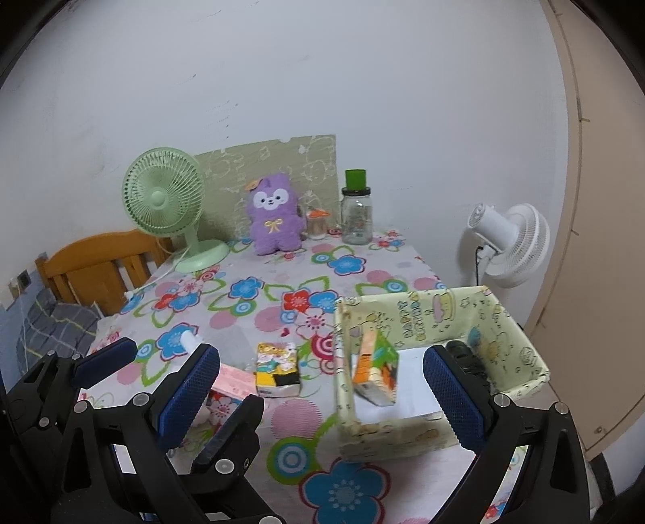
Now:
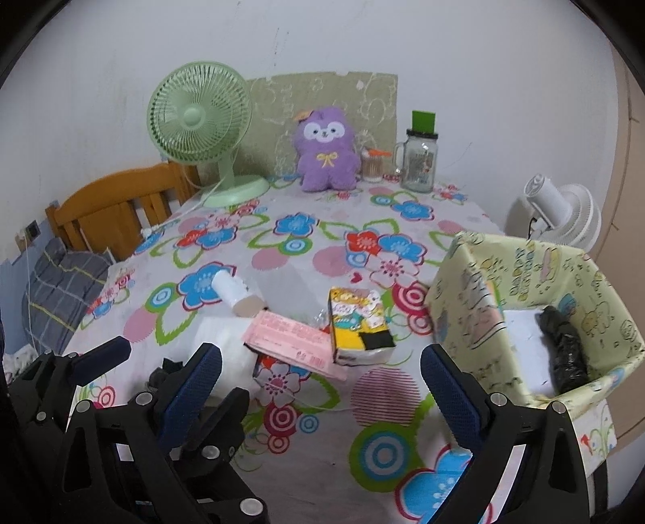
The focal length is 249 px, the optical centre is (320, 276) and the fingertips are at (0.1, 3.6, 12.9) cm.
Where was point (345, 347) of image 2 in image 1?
[261, 384]
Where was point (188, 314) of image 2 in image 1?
[164, 364]
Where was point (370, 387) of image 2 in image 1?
[285, 412]
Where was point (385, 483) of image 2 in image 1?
[292, 478]
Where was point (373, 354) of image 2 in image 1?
[283, 389]
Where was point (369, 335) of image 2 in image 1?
[280, 376]
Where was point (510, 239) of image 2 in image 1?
[389, 295]
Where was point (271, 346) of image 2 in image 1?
[216, 385]
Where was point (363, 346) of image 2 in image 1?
[274, 384]
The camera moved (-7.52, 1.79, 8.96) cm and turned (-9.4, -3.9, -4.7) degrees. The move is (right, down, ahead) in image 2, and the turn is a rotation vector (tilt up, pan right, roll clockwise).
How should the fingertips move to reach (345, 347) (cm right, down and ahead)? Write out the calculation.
In image 1: (261, 384)
Lens distortion: too large to triangulate
Depth by eye ≈ 18.8 cm
Right of the camera ≈ 2.0 cm
Down from the camera ≈ 5.6 cm
Offset = (right, down, depth) - fingertips = (2.0, 5.6, 18.8) - (0.1, 3.6, 12.9) = (1.9, 2.0, 5.9) cm
Between the fingers? no
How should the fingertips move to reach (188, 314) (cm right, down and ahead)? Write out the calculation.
In image 1: (164, 364)
Lens distortion: too large to triangulate
Depth by eye ≈ 26.2 cm
Right of the camera ≈ -15.6 cm
Down from the camera ≈ 4.5 cm
Offset = (right, down, depth) - fingertips = (-15.6, 4.5, 26.2) - (0.1, 3.6, 12.9) = (-15.7, 0.9, 13.3) cm
Between the fingers? no
